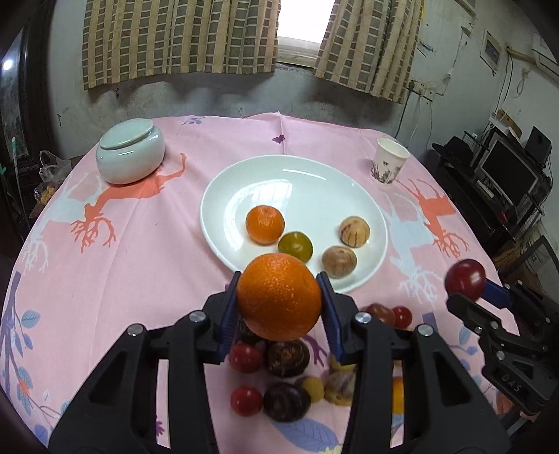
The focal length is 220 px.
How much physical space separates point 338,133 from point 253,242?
412 millimetres

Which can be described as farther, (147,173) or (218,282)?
(147,173)

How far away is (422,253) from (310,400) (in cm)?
27.9

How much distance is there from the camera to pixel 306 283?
0.090m

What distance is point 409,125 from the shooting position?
98.2cm

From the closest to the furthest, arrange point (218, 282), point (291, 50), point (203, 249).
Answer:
point (218, 282) → point (203, 249) → point (291, 50)

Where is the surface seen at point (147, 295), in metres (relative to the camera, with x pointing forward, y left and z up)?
(0.192, 0.144, -0.080)

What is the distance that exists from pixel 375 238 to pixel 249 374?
23.1 centimetres

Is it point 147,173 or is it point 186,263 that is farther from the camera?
point 147,173

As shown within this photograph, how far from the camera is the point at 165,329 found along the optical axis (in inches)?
2.83

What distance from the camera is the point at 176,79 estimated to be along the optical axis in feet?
2.360

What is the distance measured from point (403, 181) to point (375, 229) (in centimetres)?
22.5

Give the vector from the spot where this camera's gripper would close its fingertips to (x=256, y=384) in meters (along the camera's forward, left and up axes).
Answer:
(0.025, 0.021, -0.116)

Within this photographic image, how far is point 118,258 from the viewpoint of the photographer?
209 millimetres

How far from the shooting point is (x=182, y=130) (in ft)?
1.402

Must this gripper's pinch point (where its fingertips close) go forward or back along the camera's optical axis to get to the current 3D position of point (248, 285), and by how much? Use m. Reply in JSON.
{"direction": "back", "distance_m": 0.042}

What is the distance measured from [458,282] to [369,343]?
0.120 metres

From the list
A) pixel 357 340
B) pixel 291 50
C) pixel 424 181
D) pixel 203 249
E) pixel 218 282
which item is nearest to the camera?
pixel 357 340

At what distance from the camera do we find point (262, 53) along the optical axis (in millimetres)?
658

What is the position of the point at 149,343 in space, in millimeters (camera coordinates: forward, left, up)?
(62, 50, -47)

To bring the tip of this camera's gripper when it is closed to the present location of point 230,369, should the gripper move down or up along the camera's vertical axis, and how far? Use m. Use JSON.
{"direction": "down", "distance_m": 0.104}

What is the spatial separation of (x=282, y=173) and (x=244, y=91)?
710 mm

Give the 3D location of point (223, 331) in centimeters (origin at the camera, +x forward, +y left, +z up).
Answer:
(7.2, 2.1, -4.2)

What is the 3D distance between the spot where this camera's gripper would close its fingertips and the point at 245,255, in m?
0.121

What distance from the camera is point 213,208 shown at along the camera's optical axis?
10.74 inches

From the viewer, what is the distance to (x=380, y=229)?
0.924ft

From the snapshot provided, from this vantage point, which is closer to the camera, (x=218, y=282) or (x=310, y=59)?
(x=218, y=282)
